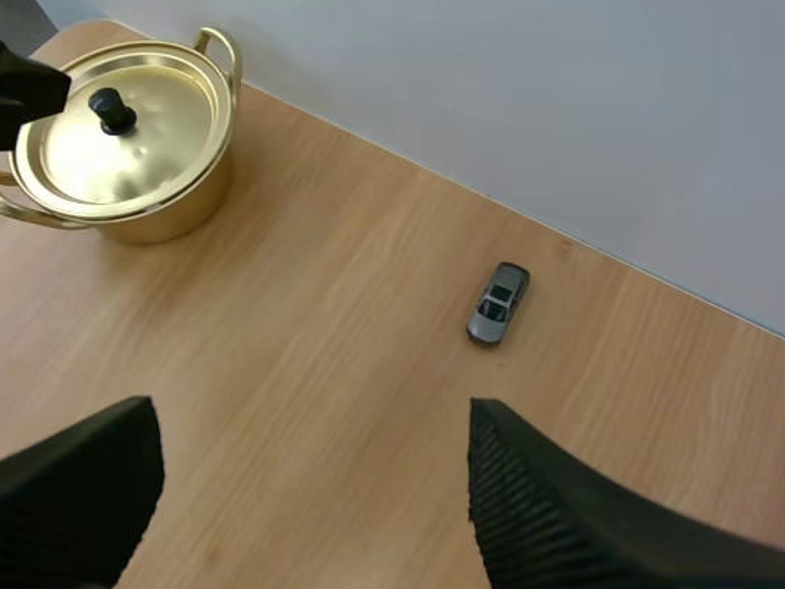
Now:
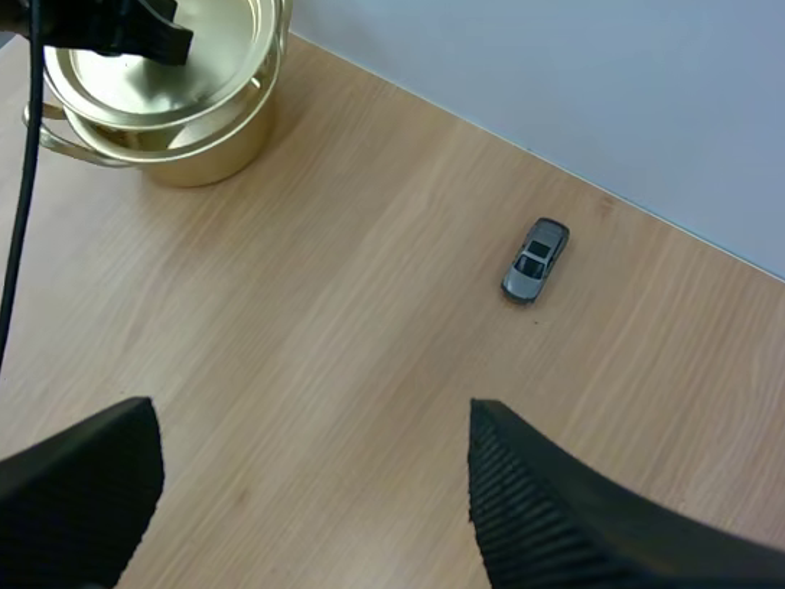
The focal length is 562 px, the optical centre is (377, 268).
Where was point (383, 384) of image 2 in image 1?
[353, 434]
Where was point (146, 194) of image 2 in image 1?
[107, 253]
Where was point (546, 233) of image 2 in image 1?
[507, 277]
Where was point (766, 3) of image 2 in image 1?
[691, 64]
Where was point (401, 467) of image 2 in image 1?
[374, 518]
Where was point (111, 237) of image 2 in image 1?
[76, 295]
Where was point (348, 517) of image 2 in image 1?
[322, 573]
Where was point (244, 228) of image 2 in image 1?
[211, 282]
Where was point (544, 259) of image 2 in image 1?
[507, 302]
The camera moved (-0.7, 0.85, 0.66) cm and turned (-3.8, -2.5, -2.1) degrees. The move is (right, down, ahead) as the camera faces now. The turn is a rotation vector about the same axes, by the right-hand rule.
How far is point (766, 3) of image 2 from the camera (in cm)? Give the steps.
Match in image 1: (691, 64)
Lens distortion: small
Corrected for the turn = (691, 64) rotated by (3.8, 2.5, 2.1) degrees = (741, 27)
Shift in x = 741 - 766 = -25 px
Pixels from centre = 741 - 377 = 364 px
Depth = (focal length * move right - pixels from centre * move ahead) / shift = (562 * (-0.7) - 364 * 0.66) / (-25) = (-393.4 - 240.24) / (-25) = -633.64 / (-25) = 25.3 cm
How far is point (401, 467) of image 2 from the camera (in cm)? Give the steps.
Match in image 1: (374, 518)
Lens distortion: small
Corrected for the turn = (374, 518) rotated by (3.8, 2.5, 2.1) degrees = (390, 475)
Shift in x = 390 - 401 = -11 px
Pixels from centre = 390 - 377 = 13 px
Depth = (focal length * move right - pixels from centre * move ahead) / shift = (562 * (-0.7) - 13 * 0.66) / (-11) = (-393.4 - 8.58) / (-11) = -401.98 / (-11) = 36.5 cm
